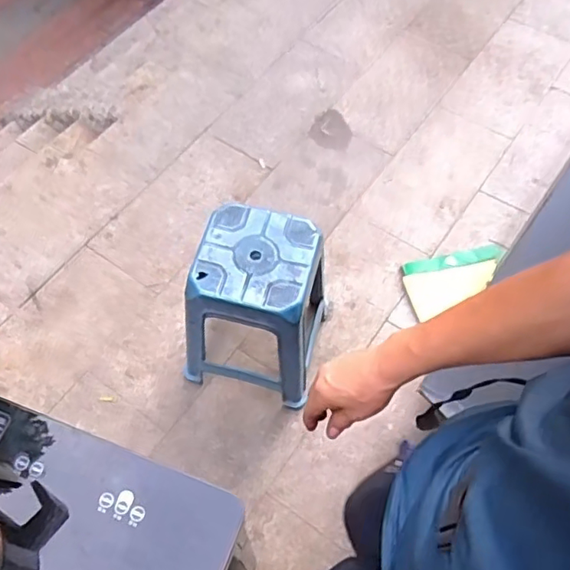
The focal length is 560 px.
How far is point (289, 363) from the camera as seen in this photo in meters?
1.390

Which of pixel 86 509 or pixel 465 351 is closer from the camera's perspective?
pixel 465 351

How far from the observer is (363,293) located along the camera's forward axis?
173.0cm

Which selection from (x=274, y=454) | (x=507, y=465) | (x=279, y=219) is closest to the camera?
(x=507, y=465)

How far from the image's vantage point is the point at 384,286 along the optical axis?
1.747 m

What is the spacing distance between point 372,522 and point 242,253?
0.624 metres

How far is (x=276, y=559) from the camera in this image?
1335mm

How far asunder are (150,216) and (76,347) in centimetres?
50.6

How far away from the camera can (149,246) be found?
1.815 metres

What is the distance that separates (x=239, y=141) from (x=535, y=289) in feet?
5.469

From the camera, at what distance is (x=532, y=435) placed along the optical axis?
0.395 metres

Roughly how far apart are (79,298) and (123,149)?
602 mm

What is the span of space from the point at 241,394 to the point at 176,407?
0.595 feet

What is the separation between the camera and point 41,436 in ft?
2.199

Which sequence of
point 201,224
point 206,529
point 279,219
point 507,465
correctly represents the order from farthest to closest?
point 201,224
point 279,219
point 206,529
point 507,465

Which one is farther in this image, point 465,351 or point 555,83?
point 555,83

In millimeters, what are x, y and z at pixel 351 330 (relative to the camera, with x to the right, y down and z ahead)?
(193, 135, 1665)

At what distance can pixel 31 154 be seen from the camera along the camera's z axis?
2343 millimetres

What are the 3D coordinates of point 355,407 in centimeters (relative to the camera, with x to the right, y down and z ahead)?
(7.9, 14.0, 64.0)

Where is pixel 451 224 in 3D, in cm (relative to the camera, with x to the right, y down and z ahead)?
(54.5, -19.6, 189.5)

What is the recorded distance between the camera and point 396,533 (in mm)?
608

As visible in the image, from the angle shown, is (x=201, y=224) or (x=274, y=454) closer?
(x=274, y=454)

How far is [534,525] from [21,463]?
562 millimetres
